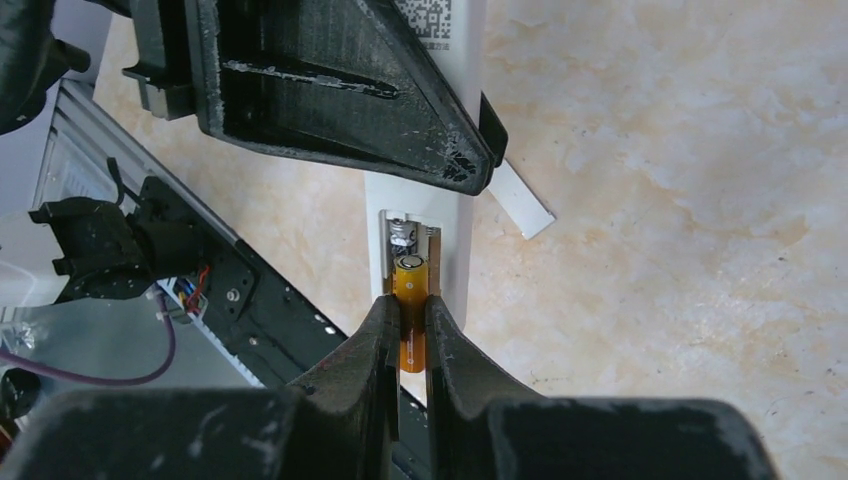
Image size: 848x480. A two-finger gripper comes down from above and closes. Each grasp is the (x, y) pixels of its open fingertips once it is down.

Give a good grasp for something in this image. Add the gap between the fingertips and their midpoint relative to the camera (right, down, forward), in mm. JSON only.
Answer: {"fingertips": [[164, 336], [196, 372]], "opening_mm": 62, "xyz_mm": [-280, 127, 492]}

